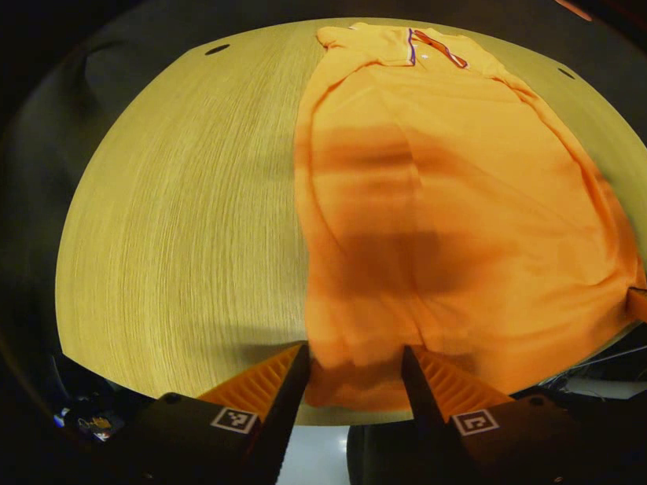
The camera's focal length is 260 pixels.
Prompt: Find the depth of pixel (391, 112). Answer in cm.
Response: Around 19.0 cm.

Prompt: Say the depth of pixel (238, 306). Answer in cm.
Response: Around 14.9 cm.

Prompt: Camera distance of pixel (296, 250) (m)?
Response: Around 0.157 m.

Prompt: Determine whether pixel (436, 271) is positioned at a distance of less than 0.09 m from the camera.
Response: No.

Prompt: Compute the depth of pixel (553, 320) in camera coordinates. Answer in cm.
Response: Around 11.3 cm.

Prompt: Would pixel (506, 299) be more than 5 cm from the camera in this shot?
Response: Yes.

